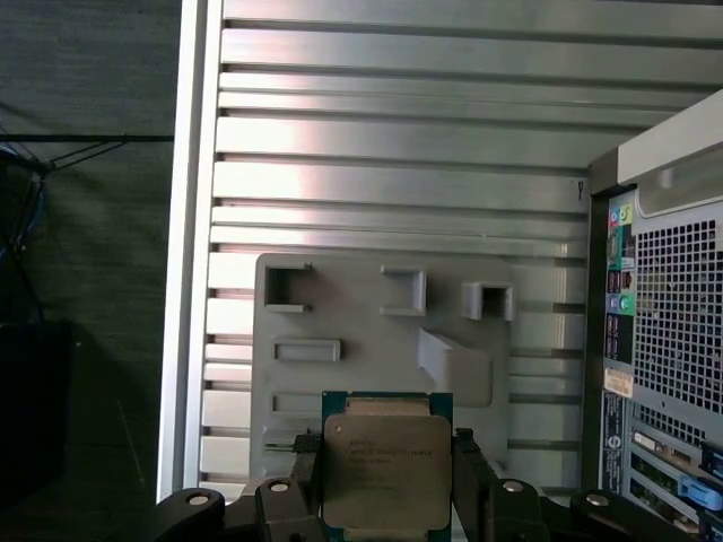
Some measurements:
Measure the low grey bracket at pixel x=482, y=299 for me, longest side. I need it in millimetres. 43 millimetres
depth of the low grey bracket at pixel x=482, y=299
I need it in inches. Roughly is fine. 15 inches
